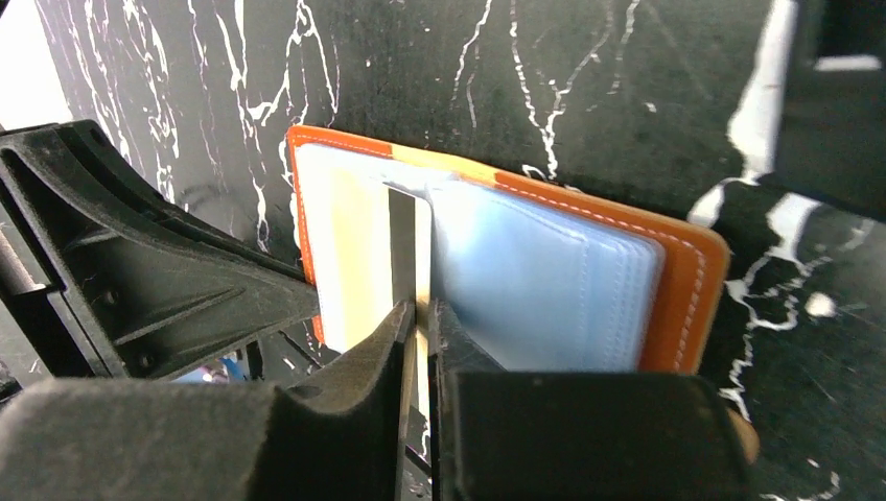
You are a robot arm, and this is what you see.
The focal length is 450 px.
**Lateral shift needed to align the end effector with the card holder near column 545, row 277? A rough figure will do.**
0.03 m right

